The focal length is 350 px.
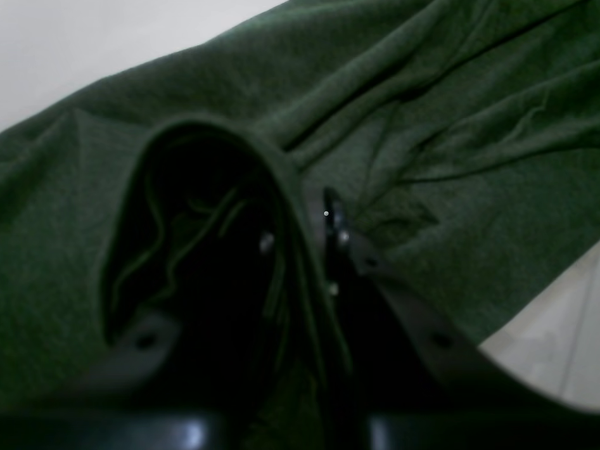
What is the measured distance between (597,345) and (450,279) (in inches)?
3.74

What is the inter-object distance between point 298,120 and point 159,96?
0.183 feet

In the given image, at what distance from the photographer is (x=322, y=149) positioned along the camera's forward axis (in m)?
0.143

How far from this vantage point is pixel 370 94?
148 millimetres

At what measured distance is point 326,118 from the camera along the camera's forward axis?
0.146 metres

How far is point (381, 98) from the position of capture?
149 mm

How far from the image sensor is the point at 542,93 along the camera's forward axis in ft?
0.506

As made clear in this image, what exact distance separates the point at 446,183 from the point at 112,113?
0.458 feet

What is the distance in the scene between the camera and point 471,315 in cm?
14.3

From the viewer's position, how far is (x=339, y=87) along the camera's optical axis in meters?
0.143

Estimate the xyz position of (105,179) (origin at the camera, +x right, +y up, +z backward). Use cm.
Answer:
(-7.4, 1.8, -13.1)

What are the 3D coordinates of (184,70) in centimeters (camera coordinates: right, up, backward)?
(-4.6, 6.1, -13.7)

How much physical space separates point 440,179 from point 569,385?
0.120 meters

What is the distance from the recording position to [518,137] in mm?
154
